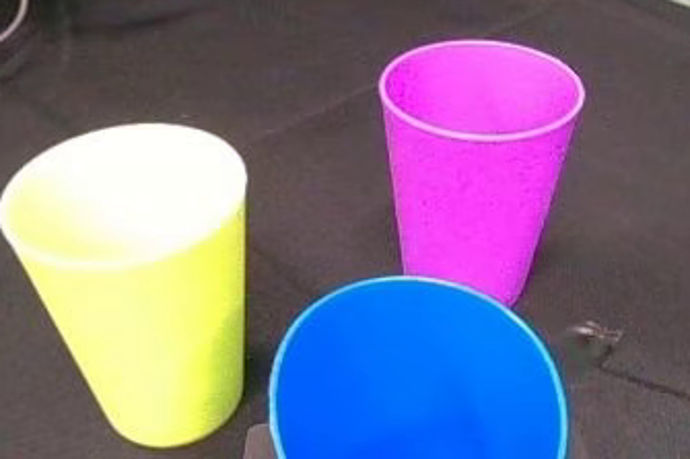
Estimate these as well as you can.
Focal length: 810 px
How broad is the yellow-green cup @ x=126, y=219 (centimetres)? 5.3 centimetres or so.
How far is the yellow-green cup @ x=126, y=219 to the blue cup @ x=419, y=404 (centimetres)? Approximately 10.9 centimetres.
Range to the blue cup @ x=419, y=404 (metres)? 0.188 metres or so.
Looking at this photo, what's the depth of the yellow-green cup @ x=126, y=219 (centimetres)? Its depth is about 24.2 centimetres.
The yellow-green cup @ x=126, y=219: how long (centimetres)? Roughly 9.1 centimetres at its longest.
